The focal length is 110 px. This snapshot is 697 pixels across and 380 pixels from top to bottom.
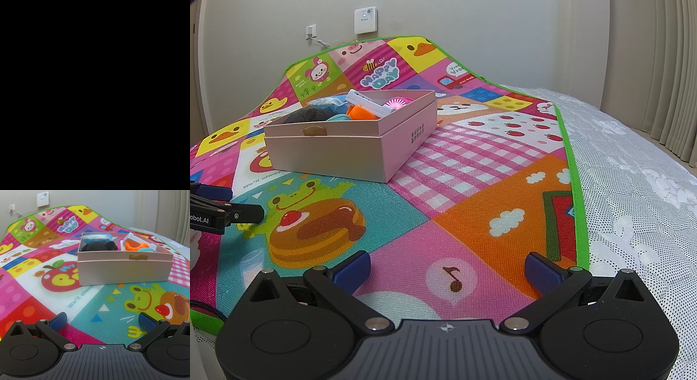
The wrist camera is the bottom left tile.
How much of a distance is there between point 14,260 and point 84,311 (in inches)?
15.57

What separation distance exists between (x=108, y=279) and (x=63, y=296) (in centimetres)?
8.8

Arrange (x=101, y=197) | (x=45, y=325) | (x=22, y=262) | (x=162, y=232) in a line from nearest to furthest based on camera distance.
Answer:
(x=45, y=325)
(x=22, y=262)
(x=101, y=197)
(x=162, y=232)

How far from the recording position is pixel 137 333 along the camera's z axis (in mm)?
123

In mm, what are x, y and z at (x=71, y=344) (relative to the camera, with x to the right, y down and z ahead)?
(-16, 39, 63)

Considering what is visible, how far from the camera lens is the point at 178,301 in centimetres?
15.9

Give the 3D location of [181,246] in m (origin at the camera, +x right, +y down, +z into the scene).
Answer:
(0.596, -0.272, 0.563)

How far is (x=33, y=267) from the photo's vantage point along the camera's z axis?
0.876 feet

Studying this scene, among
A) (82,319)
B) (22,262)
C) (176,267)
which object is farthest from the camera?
(22,262)

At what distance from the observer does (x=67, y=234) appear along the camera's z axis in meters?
0.614

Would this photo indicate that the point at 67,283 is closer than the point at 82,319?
No

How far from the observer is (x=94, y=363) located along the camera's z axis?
1.87 inches

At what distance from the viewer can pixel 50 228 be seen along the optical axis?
601mm

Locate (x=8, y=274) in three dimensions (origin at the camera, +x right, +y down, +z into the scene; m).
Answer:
(-0.241, -0.029, 0.237)

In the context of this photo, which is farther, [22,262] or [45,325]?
[22,262]

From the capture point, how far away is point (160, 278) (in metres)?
0.212

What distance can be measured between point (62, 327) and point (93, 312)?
50mm

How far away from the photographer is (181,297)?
16.7cm

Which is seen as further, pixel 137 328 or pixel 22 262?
pixel 22 262

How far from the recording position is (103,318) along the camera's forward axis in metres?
0.146

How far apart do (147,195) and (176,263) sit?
1298 mm

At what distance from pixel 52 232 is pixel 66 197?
26.57 inches

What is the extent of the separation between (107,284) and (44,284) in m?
0.128
